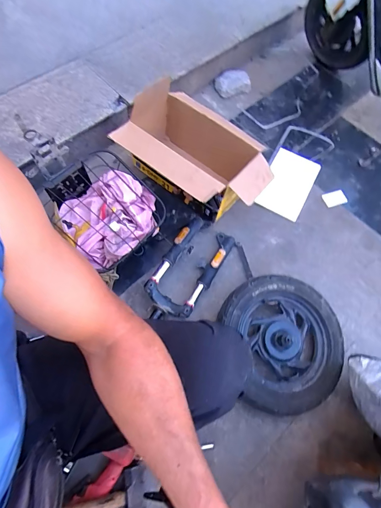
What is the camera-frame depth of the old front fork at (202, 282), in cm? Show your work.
Edges: (150, 317), (233, 239)
Real span across the view ~ 36.6 cm
Span in the image = sqrt((233 - 150)**2 + (317 - 239)**2) = 114 px
Focal length ~ 310 px
Distance = focal length * real span / span in the image = 310 * 36.6 / 114 = 99.5 cm
